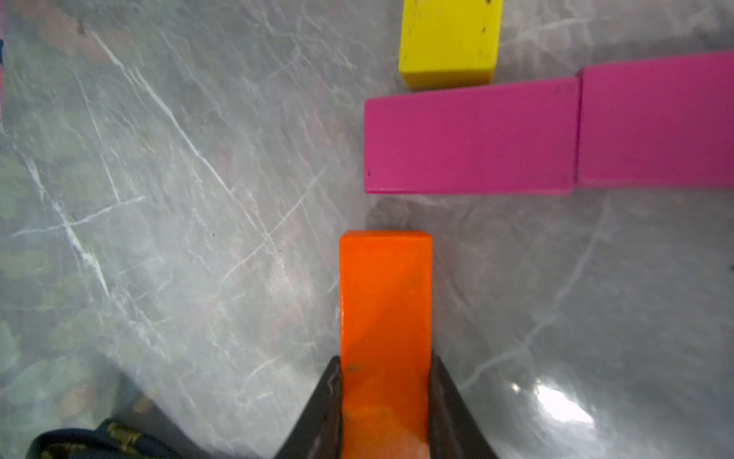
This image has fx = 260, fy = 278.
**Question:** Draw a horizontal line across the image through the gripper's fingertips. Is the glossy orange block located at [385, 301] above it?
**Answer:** Yes

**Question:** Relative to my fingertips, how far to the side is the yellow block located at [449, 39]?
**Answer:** Right: 0.019 m

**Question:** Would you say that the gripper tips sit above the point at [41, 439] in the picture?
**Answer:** Yes

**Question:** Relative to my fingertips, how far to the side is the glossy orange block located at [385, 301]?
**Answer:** Right: 0.002 m

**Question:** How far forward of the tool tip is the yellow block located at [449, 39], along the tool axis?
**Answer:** 0.022 m

